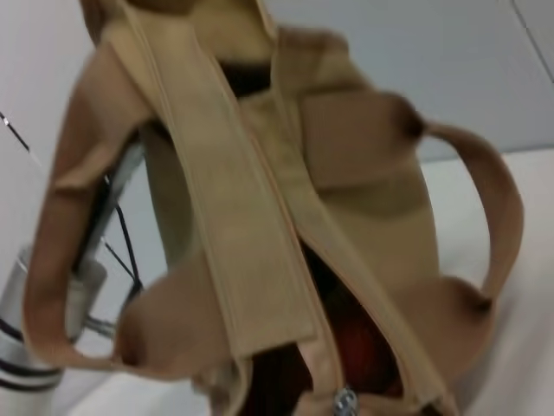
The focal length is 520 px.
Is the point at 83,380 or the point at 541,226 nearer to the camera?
the point at 541,226

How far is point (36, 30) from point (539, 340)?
68.4 cm

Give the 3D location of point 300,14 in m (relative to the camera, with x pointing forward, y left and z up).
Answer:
(0.755, -0.026, 0.279)

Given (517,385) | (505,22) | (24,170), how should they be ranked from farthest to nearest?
(24,170) > (505,22) > (517,385)

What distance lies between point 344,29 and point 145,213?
379 millimetres

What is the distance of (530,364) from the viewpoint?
414mm

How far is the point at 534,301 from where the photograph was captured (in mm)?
461

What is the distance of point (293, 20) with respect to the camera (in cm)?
77.3

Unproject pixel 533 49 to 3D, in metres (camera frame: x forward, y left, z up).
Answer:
(0.530, -0.251, 0.160)

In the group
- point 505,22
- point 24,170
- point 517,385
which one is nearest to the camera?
point 517,385

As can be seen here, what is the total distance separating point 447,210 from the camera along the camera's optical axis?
670 millimetres

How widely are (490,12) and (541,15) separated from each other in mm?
50

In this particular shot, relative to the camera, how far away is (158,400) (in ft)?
1.98

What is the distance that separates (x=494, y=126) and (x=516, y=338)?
0.29 meters

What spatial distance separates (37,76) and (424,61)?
1.630ft

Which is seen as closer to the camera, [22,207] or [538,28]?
[538,28]

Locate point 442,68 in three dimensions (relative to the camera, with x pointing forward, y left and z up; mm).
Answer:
(627, -190, 168)

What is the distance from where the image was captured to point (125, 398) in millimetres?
662

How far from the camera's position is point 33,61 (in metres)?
0.69

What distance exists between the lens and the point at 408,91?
2.278 ft

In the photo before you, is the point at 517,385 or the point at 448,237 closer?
the point at 517,385

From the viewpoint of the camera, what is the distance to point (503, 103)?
0.60m

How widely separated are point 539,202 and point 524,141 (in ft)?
0.30
